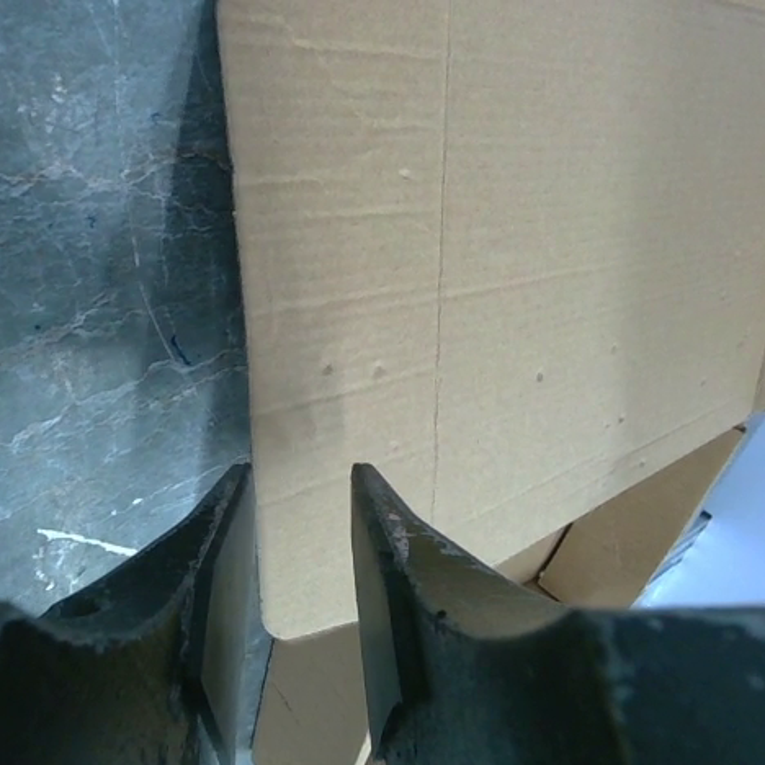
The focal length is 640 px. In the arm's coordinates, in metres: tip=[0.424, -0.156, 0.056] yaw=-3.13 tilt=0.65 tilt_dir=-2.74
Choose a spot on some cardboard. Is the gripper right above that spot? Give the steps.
Cardboard: at (517, 208)
Going straight down, the gripper lands at: (256, 436)
Offset right in the picture ≈ 0.098 m
Offset up in the picture ≈ 0.034 m
Picture right, in the arm's axes = (cos(yaw), sin(yaw)) = (cos(-3.13), sin(-3.13)) = (-1.000, -0.012)
Picture up, in the arm's axes = (-sin(yaw), cos(yaw)) = (0.012, -1.000)
Move = offset right · picture right + offset up · picture up = 0.098 · (-1.000, -0.012) + 0.034 · (0.012, -1.000) = (-0.098, -0.035) m
New position = tip + move = (0.424, -0.156) + (-0.098, -0.035) = (0.326, -0.191) m
Distance to move = √((-0.098)² + (-0.035)²) = 0.104 m
Lined up (within 0.02 m)? 0.104 ≥ 0.02, so no
